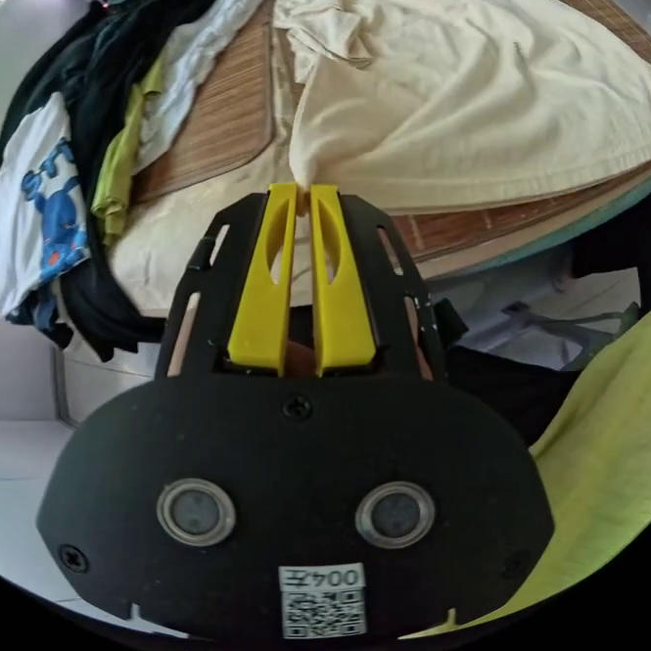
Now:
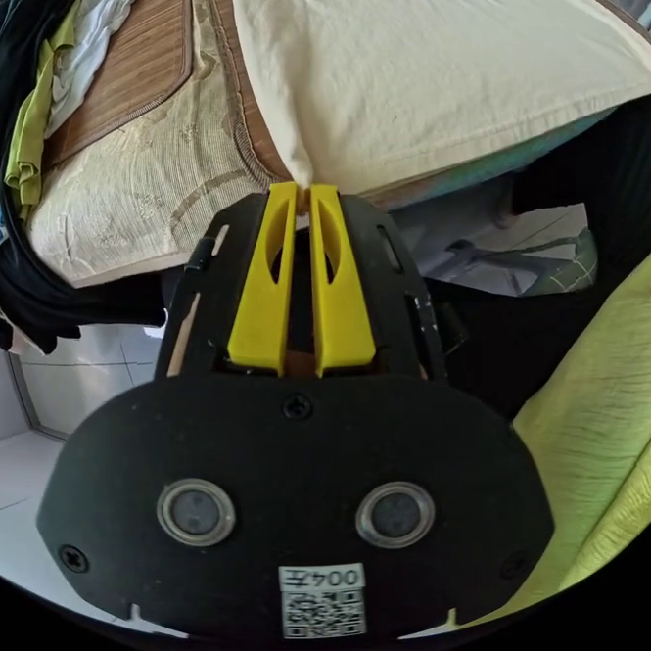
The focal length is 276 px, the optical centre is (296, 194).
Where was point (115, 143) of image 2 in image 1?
[200, 194]
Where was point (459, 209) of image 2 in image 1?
[519, 270]
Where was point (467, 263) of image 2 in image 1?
[520, 327]
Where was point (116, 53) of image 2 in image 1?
[201, 106]
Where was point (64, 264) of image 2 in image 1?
[138, 292]
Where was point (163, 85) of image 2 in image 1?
[247, 147]
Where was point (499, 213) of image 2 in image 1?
[559, 275]
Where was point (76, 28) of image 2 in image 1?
[164, 76]
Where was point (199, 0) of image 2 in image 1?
[278, 63]
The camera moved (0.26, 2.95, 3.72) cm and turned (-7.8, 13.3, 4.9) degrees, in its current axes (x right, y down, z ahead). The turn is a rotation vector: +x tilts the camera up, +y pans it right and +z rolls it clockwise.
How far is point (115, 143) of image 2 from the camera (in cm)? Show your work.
Match in image 1: (200, 194)
Lens distortion: too large to triangulate
Depth by eye ≈ 28.8 cm
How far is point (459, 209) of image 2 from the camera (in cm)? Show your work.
Match in image 1: (519, 270)
Lens distortion: too large to triangulate
Depth by eye ≈ 83.8 cm
